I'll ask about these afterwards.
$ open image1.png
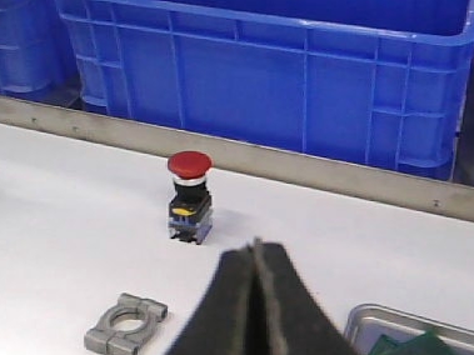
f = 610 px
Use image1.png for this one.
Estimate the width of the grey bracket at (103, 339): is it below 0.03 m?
no
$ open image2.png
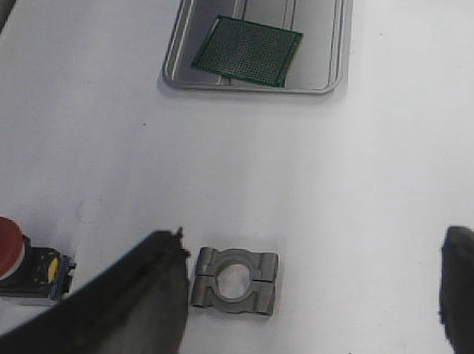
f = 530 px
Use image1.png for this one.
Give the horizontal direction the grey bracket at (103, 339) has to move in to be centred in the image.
right
